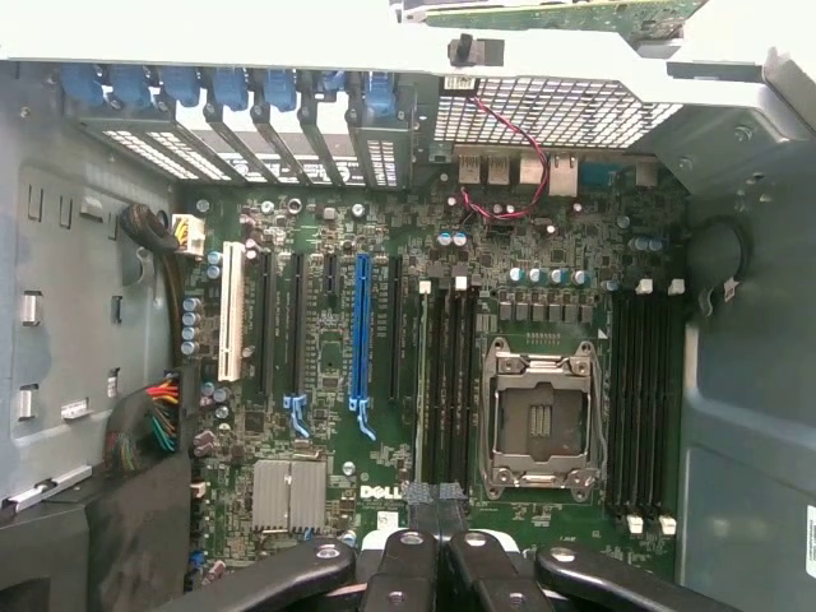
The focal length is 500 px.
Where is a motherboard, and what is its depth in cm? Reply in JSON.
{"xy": [352, 315], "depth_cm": 32.7}
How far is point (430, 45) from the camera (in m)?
0.175
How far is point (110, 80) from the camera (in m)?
0.207
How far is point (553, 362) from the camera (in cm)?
32.1
